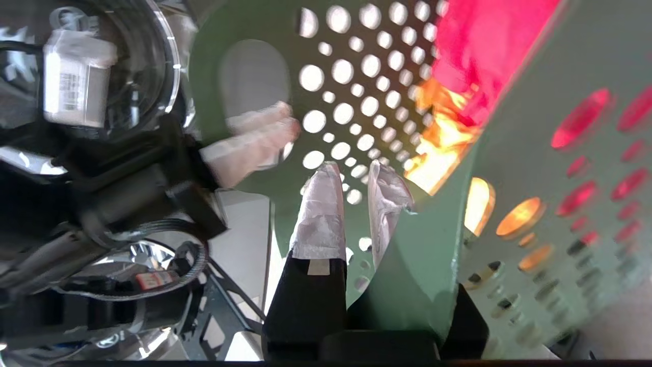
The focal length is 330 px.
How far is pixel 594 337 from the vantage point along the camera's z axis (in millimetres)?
540
